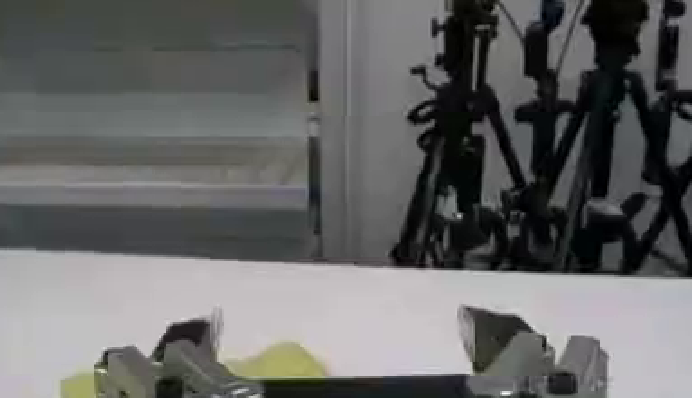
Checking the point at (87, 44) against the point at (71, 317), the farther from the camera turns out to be the point at (87, 44).
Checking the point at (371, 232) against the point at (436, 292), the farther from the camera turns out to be the point at (371, 232).
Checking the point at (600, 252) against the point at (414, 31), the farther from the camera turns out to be the point at (414, 31).
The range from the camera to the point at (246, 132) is 1.34 m.
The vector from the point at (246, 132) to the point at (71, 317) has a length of 0.95 m.
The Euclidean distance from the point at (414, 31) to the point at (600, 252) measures 0.66 m.
